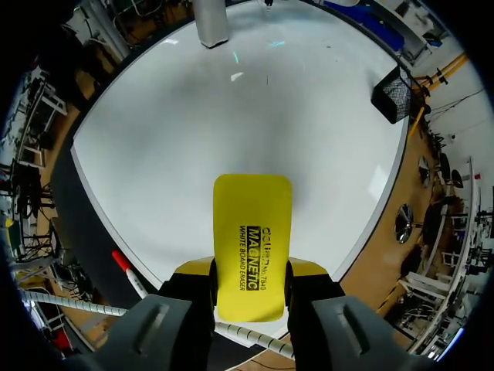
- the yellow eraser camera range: 92 mm
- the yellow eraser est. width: 44 mm
